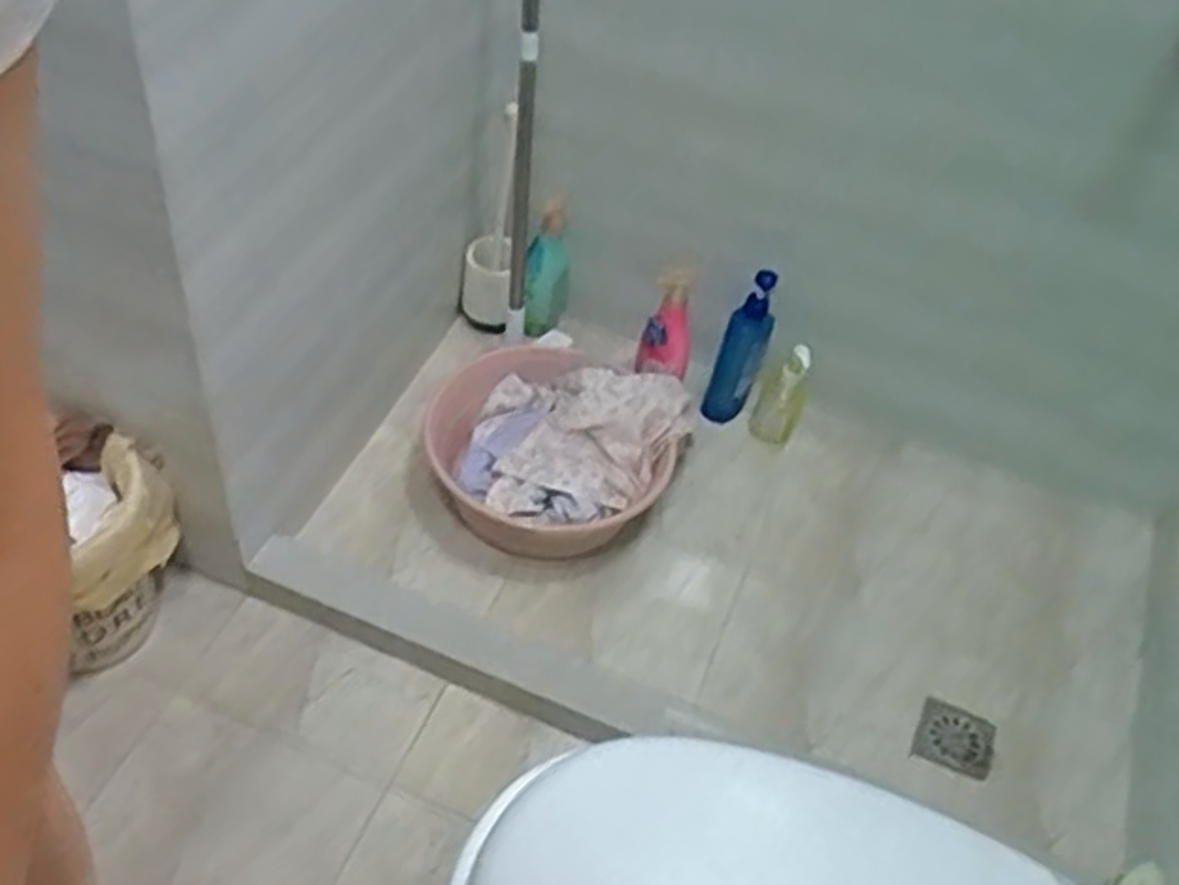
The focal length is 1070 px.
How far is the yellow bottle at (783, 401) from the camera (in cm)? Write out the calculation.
Edges: (801, 343), (765, 443)
Real size ≈ 16.4 cm
Size in pixels = √((801 - 765)² + (443 - 343)²) = 106 px
Distance = focal length × real size / size in pixels = 1070 × 16.4 / 106 = 165.5 cm
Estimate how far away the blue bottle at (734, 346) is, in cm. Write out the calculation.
Edges: (769, 269), (718, 424)
Real size ≈ 25.3 cm
Size in pixels = √((769 - 718)² + (424 - 269)²) = 163 px
Distance = focal length × real size / size in pixels = 1070 × 25.3 / 163 = 166.1 cm
